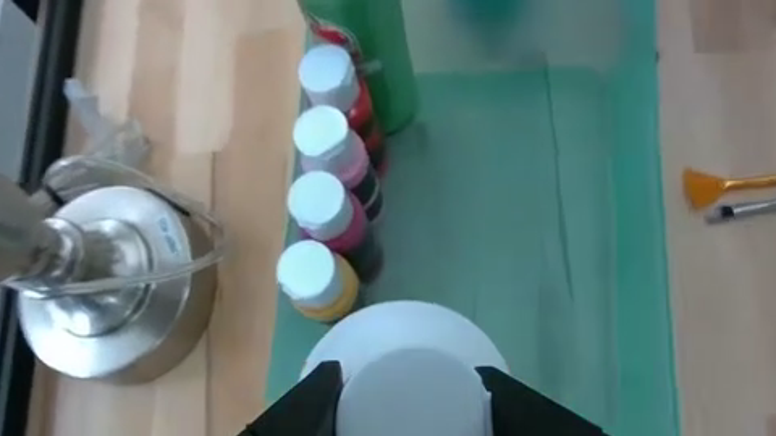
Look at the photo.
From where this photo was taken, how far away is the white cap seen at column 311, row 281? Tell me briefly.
Estimated at 23.1 centimeters.
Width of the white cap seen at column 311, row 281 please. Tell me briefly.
2.6 centimeters or so.
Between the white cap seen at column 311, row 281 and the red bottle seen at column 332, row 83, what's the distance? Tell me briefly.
About 9.7 centimeters apart.
